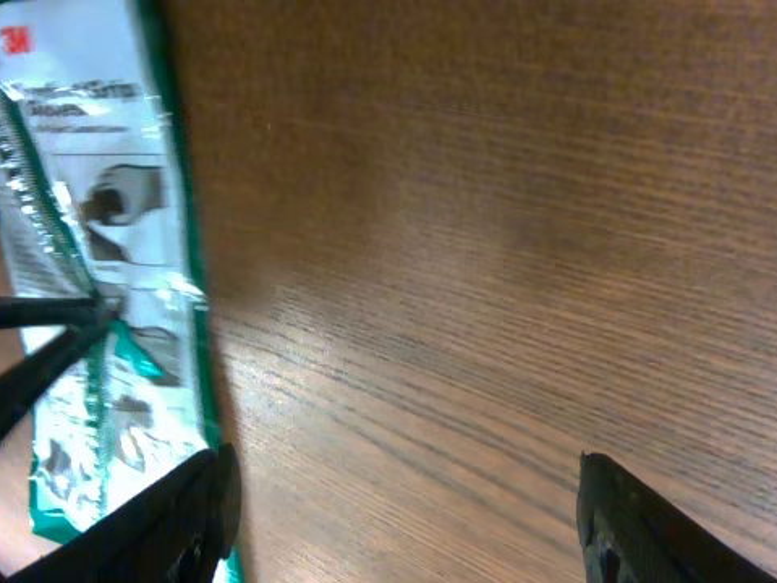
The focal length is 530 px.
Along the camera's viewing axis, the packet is 21.0 centimeters out.
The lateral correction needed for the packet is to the left.
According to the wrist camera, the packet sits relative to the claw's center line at 6.3 centimeters up.
